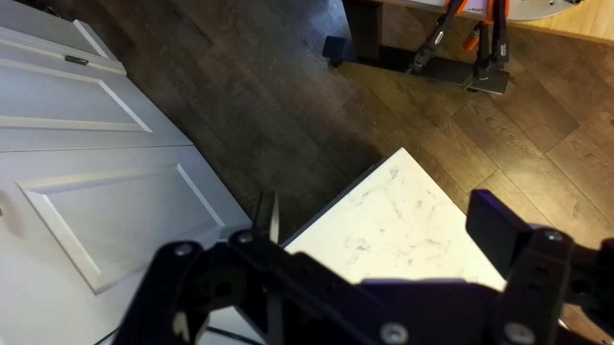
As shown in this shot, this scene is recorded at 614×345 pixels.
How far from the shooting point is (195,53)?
5.388ft

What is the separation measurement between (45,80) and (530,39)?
1.747m

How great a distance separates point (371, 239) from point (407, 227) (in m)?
0.057

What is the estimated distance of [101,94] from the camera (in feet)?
4.746

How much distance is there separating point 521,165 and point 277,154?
38.28 inches

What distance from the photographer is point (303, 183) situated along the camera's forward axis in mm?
1545

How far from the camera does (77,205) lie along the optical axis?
895 mm

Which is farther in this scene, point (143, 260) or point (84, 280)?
point (143, 260)

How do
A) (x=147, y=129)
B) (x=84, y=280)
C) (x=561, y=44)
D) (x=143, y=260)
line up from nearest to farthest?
(x=84, y=280)
(x=143, y=260)
(x=561, y=44)
(x=147, y=129)

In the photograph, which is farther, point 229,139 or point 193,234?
point 229,139

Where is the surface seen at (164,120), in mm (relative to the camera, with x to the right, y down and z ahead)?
(-703, -260, 1717)

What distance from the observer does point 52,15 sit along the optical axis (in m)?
1.776

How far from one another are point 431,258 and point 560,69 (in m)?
1.175

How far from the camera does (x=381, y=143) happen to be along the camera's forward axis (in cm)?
145.4

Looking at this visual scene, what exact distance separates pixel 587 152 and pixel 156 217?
151.2 cm

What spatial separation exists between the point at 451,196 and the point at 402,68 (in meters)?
0.539

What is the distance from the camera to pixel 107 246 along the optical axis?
0.864 m

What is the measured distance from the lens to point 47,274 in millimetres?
697

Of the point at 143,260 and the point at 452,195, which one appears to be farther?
the point at 452,195

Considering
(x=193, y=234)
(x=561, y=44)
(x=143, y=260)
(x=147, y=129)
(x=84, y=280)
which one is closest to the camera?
(x=84, y=280)

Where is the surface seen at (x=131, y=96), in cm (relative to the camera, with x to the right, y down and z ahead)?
(-83.1, -36.2, 164.8)

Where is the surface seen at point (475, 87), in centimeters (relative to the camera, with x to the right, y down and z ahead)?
(60.0, -31.2, 127.1)

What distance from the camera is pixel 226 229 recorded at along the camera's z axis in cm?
127.9
